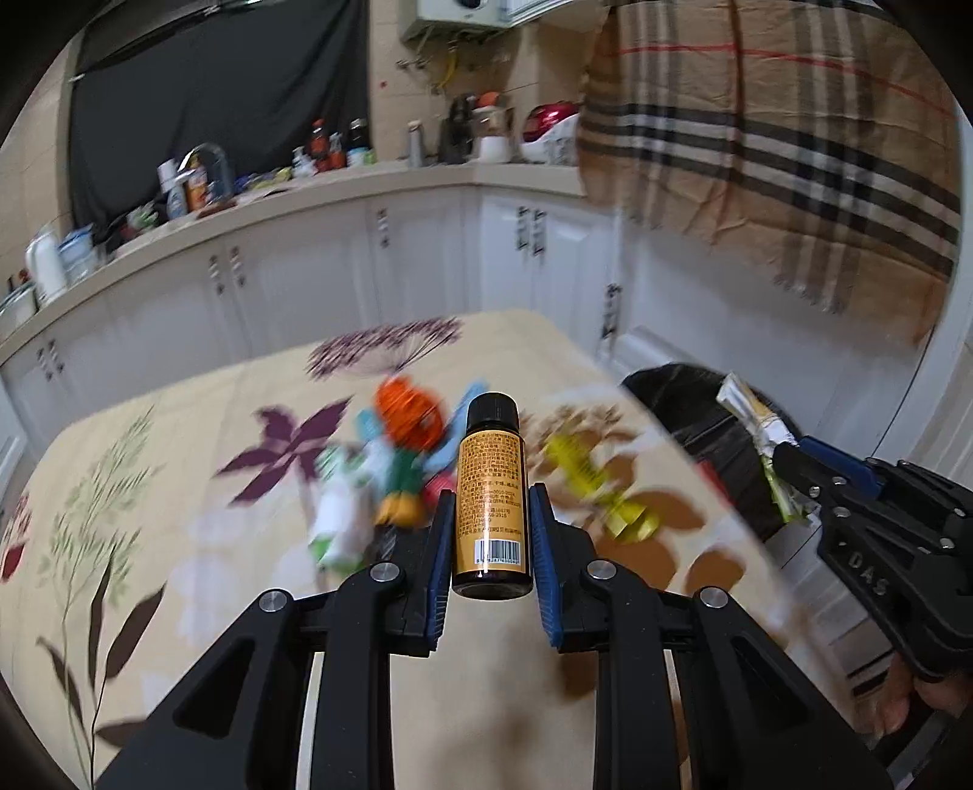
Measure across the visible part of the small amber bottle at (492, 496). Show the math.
Real size ≈ 2.1 cm
Endpoints: (455, 496), (526, 496)
Size in pixels = 526 - 455 = 71 px
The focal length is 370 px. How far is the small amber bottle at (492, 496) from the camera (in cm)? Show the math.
Distance from the camera = focal length * real size / size in pixels = 370 * 2.1 / 71 = 10.9 cm
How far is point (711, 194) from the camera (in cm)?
36.8
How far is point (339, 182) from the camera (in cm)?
81.2
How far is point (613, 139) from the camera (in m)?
0.486
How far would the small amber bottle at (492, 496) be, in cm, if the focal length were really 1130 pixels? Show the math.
Distance from the camera = focal length * real size / size in pixels = 1130 * 2.1 / 71 = 33.4 cm
